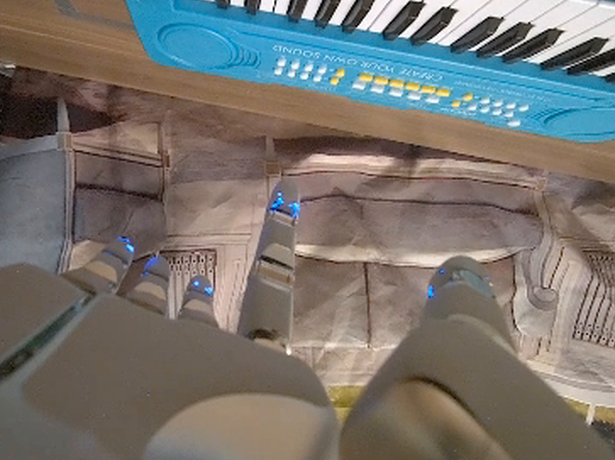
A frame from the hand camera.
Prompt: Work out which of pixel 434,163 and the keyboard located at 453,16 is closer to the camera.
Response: The keyboard located at 453,16, by the look of it.

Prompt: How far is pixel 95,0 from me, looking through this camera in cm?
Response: Pixel 95,0 sits about 31.7 centimetres away.

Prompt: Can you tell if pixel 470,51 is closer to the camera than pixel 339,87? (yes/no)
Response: yes

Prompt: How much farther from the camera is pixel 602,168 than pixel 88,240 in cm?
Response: by 20.4 centimetres

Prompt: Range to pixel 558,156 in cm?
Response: Somewhere near 71.1 centimetres.

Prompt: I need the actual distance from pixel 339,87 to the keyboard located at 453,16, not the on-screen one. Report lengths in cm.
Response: Estimated: 10.4 centimetres.

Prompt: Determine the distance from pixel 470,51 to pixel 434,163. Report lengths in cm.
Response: About 51.8 centimetres.

